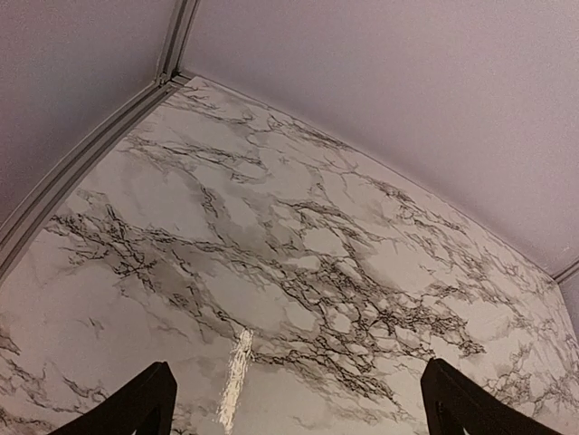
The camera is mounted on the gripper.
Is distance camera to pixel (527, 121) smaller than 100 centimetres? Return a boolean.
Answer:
true
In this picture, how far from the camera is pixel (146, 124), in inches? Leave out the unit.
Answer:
13.4
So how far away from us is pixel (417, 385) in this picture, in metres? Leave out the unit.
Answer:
0.277
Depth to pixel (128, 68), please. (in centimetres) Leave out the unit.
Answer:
36.1
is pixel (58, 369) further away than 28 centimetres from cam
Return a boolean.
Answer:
false
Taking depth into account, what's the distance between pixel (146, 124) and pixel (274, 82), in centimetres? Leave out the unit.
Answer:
25.0
